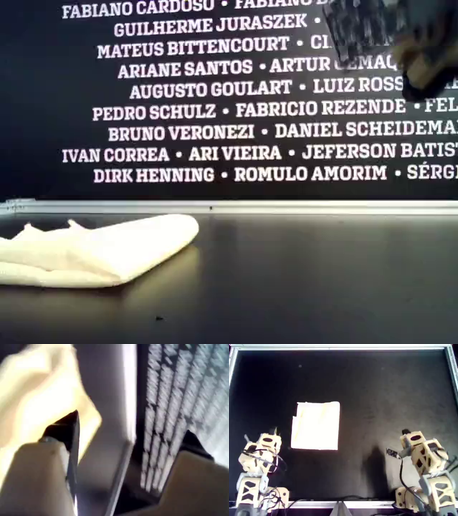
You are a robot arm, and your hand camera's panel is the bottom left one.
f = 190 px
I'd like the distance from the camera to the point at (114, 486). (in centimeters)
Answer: 73.8 cm
